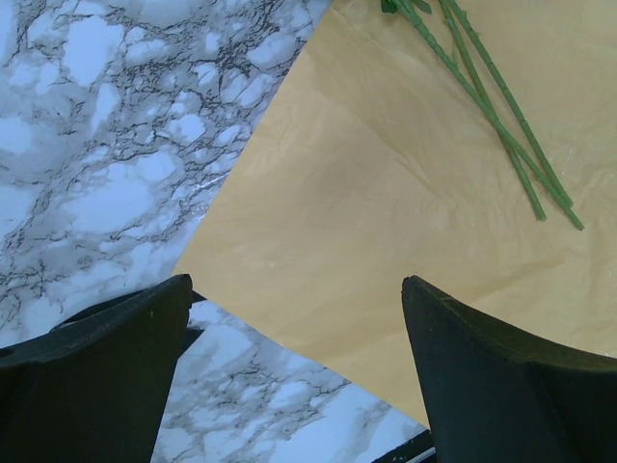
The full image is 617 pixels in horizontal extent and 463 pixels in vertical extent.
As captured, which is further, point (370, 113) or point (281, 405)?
point (281, 405)

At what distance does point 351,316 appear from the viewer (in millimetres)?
344

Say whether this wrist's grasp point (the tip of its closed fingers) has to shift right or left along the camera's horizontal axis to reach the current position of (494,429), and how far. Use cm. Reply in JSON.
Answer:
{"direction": "right", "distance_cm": 4.4}

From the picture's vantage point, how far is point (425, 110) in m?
0.306

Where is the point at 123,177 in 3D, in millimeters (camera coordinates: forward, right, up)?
(321, -160, 50)

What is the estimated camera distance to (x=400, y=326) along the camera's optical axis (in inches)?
13.63

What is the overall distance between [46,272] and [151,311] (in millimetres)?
297

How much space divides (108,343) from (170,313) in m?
0.040

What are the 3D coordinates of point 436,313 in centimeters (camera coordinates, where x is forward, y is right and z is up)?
(11.1, 3.7, -2.3)

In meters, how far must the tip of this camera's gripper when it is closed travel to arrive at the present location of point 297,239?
0.181

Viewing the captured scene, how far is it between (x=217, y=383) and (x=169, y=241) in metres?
0.144

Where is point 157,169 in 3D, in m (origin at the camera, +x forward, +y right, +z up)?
(0.319, -0.130, 0.057)

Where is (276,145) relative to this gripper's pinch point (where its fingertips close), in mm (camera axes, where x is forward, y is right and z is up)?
(157, -22, 92)

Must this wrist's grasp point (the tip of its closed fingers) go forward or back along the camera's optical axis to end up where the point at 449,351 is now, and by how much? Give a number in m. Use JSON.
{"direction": "back", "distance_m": 0.049}

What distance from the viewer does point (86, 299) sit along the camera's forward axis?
344 mm

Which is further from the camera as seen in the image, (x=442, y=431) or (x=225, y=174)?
(x=225, y=174)

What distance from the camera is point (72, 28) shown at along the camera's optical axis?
296 millimetres

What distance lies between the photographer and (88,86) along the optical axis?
305mm

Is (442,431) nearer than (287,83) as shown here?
Yes

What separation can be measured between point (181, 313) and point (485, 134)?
0.279 meters

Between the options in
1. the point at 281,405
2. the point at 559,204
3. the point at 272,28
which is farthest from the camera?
the point at 281,405

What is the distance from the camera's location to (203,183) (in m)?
0.321

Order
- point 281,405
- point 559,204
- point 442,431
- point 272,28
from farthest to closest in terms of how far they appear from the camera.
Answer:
1. point 281,405
2. point 559,204
3. point 272,28
4. point 442,431

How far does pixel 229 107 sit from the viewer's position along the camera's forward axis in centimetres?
30.8

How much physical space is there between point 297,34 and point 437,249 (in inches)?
8.35

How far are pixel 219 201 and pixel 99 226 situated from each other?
4.35 inches

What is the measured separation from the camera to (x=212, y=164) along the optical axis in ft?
1.043
